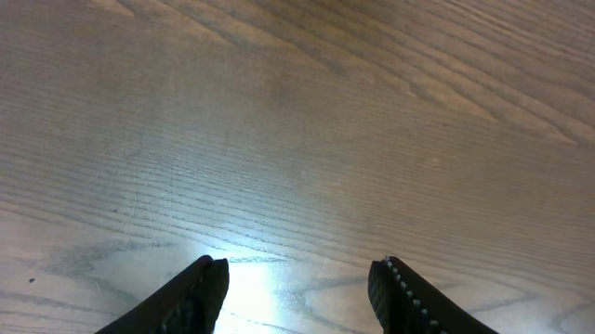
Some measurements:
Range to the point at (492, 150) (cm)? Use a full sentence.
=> Seen from the camera, the point at (492, 150) lies at a depth of 31 centimeters.
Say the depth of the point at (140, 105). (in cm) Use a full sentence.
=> From the lens, the point at (140, 105) is about 25 centimeters away.
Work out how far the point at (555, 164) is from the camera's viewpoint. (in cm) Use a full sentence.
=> The distance from the camera to the point at (555, 164) is 33 centimeters.
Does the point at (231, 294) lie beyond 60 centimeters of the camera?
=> No.
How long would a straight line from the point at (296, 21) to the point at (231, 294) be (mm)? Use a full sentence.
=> The estimated distance from the point at (231, 294) to the point at (296, 21) is 257 millimeters.
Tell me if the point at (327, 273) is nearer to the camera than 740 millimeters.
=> Yes.
